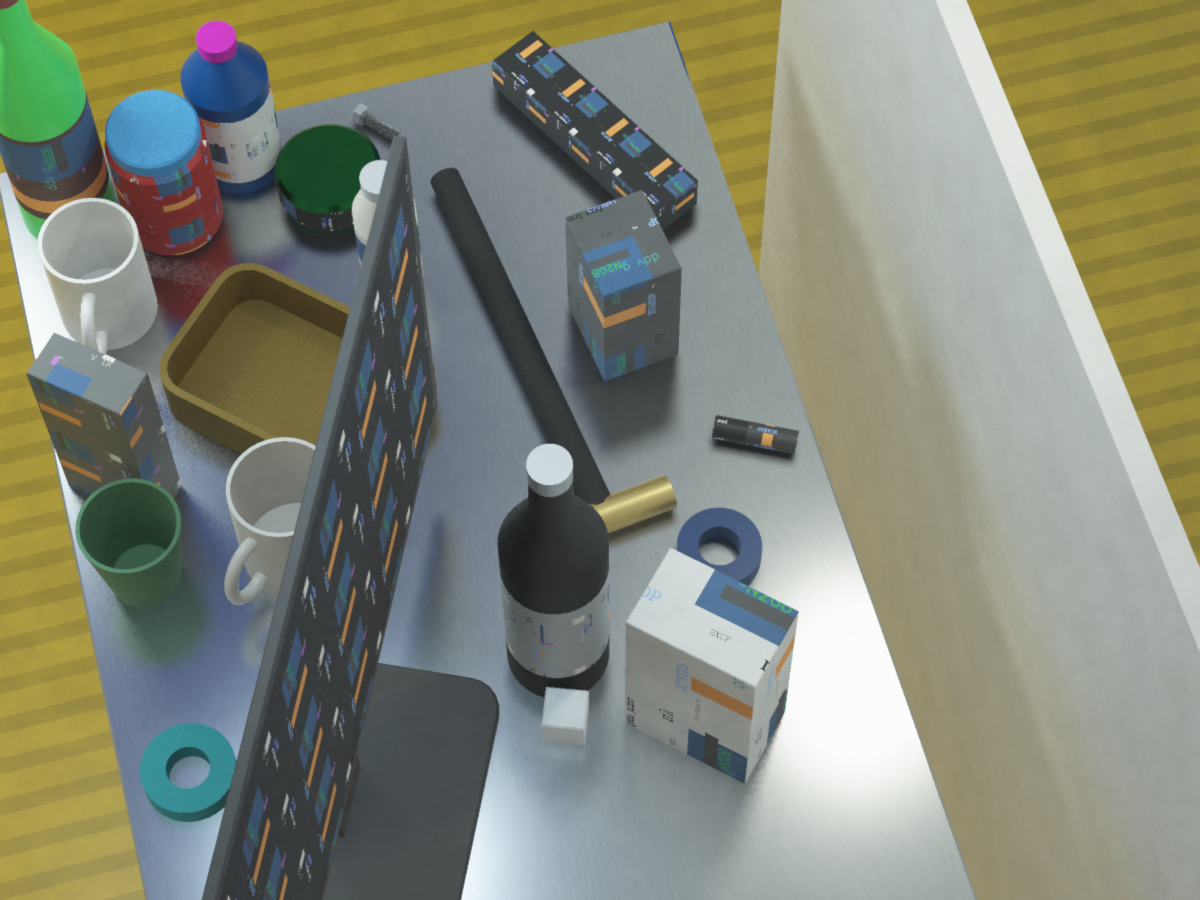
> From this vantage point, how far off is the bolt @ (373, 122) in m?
2.30 m
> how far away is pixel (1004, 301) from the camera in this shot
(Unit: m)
1.94 m
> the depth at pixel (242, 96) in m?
2.18 m
